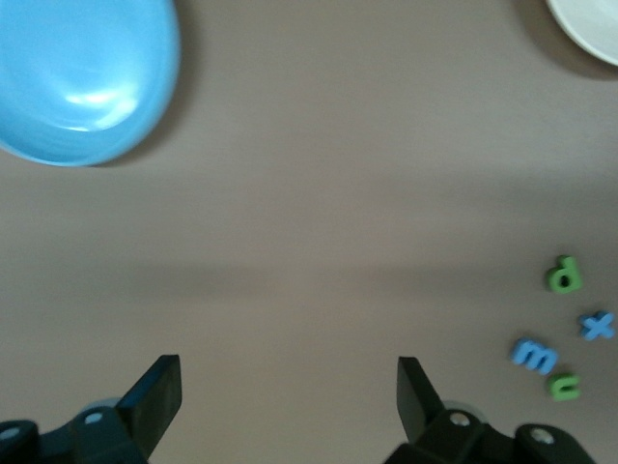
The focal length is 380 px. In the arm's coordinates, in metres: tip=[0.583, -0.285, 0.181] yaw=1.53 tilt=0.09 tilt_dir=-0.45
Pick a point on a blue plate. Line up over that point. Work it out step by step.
Blue plate: at (89, 67)
Spot straight below the gripper: (308, 268)
Error right in the image: about -0.183 m
Error up in the image: about 0.181 m
Image right, in the arm's axes = (cos(yaw), sin(yaw)) = (cos(1.53), sin(1.53)) = (0.041, 0.999)
Image up, in the arm's axes = (-sin(yaw), cos(yaw)) = (-0.999, 0.041)
Move = error right * image right + error up * image up = -0.183 * (0.041, 0.999) + 0.181 * (-0.999, 0.041) = (-0.188, -0.175) m
Goal = tip + move = (0.583, -0.285) + (-0.188, -0.175) = (0.395, -0.460) m
Distance to move = sqrt((-0.188)^2 + (-0.175)^2) = 0.257 m
Lined up before moving (within 0.02 m)? 0.257 >= 0.02, so no
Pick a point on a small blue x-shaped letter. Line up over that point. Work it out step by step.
Small blue x-shaped letter: at (595, 324)
Spot straight below the gripper: (308, 268)
Error right in the image: about 0.263 m
Error up in the image: about -0.053 m
Image right, in the arm's axes = (cos(yaw), sin(yaw)) = (cos(1.53), sin(1.53)) = (0.041, 0.999)
Image up, in the arm's axes = (-sin(yaw), cos(yaw)) = (-0.999, 0.041)
Move = error right * image right + error up * image up = 0.263 * (0.041, 0.999) + (-0.053) * (-0.999, 0.041) = (0.064, 0.261) m
Goal = tip + move = (0.583, -0.285) + (0.064, 0.261) = (0.647, -0.024) m
Distance to move = sqrt(0.064^2 + 0.261^2) = 0.269 m
Lined up before moving (within 0.02 m)? 0.269 >= 0.02, so no
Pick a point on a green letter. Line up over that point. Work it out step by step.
Green letter: at (563, 277)
Spot straight below the gripper: (308, 268)
Error right in the image: about 0.233 m
Error up in the image: about -0.010 m
Image right, in the arm's axes = (cos(yaw), sin(yaw)) = (cos(1.53), sin(1.53)) = (0.041, 0.999)
Image up, in the arm's axes = (-sin(yaw), cos(yaw)) = (-0.999, 0.041)
Move = error right * image right + error up * image up = 0.233 * (0.041, 0.999) + (-0.010) * (-0.999, 0.041) = (0.020, 0.232) m
Goal = tip + move = (0.583, -0.285) + (0.020, 0.232) = (0.603, -0.053) m
Distance to move = sqrt(0.020^2 + 0.232^2) = 0.233 m
Lined up before moving (within 0.02 m)? 0.233 >= 0.02, so no
